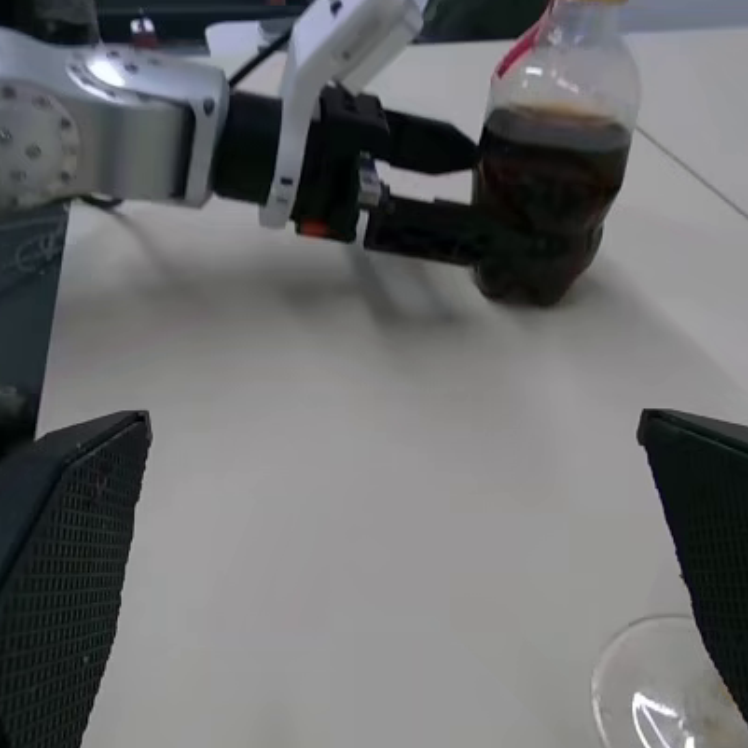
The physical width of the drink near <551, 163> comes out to 6.4cm.
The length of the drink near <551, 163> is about 9.6cm.
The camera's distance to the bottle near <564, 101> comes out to 33.0cm.
